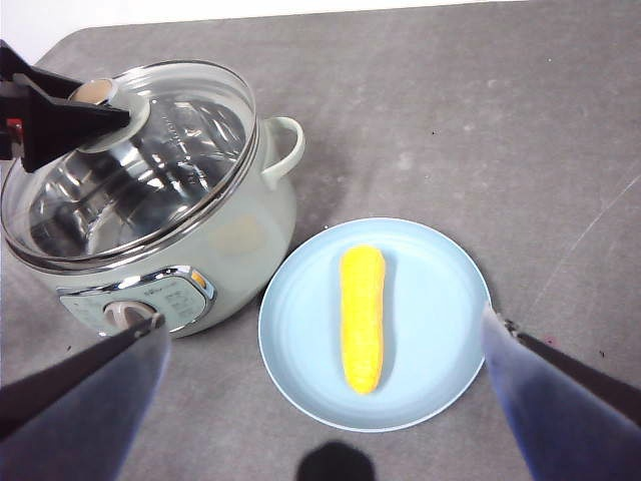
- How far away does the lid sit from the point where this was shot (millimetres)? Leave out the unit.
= 493
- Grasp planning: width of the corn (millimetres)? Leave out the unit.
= 35
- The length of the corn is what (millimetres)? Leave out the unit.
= 131
